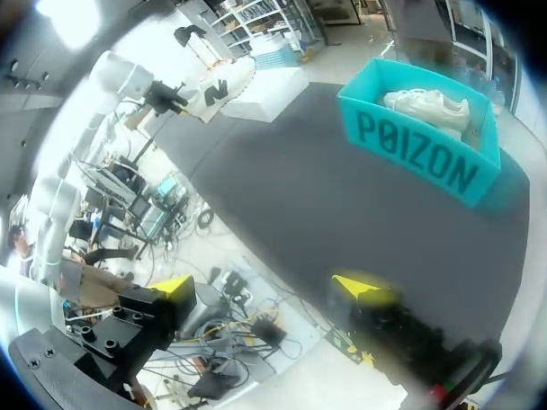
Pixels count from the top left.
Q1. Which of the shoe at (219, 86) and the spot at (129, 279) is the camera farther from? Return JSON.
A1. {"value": "spot at (129, 279)"}

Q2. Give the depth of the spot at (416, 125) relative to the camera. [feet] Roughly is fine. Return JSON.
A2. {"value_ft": 1}

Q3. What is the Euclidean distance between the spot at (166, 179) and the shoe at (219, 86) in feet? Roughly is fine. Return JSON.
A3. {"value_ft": 7}

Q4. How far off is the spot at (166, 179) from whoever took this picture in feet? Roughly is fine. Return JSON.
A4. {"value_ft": 7}

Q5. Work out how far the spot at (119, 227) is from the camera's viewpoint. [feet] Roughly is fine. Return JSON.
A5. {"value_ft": 5}

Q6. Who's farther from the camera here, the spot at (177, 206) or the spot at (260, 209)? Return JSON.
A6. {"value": "spot at (177, 206)"}

